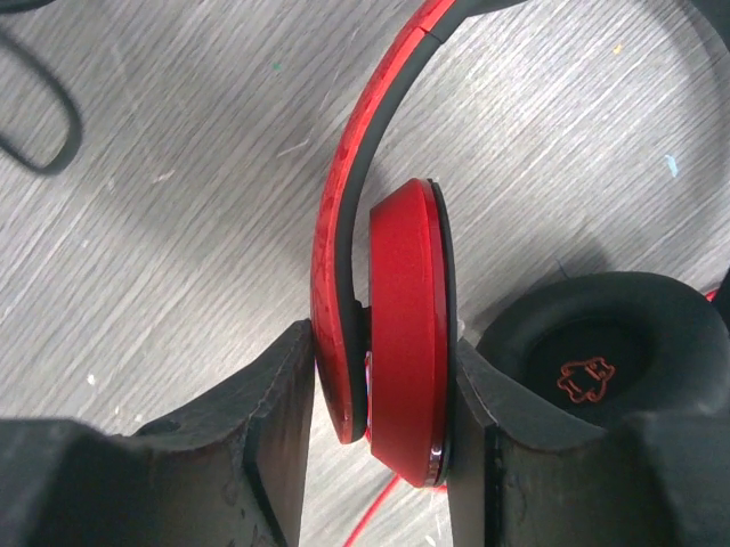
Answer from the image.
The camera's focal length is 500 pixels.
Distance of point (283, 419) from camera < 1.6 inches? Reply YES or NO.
NO
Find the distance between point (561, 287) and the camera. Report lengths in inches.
about 7.8 inches
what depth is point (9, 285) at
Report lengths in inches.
about 7.6 inches
